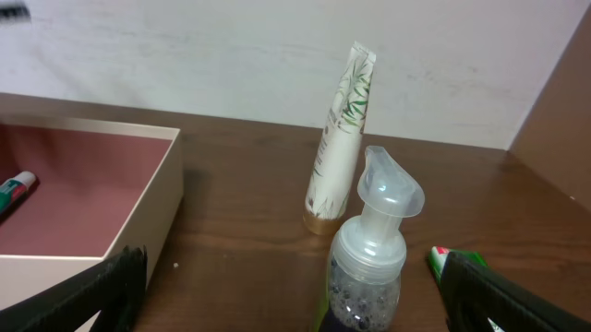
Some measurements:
Can you estimate how far the surface at (150, 124) is from the surface at (141, 88)? Tell me briefly. About 0.083 meters.
Q: distance between the surface at (551, 91) and the surface at (164, 276)? Tell me briefly. Roughly 0.741 meters in a straight line.
Give me the range from the camera to the surface at (551, 91). Tell me briefly. Its depth is about 0.583 meters.
Q: distance between the surface at (165, 81) and the surface at (122, 70)? Tell me briefly. Around 0.078 meters.
Identify the one closer to the camera: the surface at (164, 276) or the surface at (150, 124). Tell me briefly. That would be the surface at (164, 276).
Depth of the surface at (54, 87) from the viewer? Tell me briefly. Somewhere near 0.562 meters.
Depth reading at the surface at (141, 88)? Tell me briefly. Looks like 0.570 meters.
depth from camera for the surface at (122, 70)
Tell me briefly. It's roughly 0.550 meters from the lens.
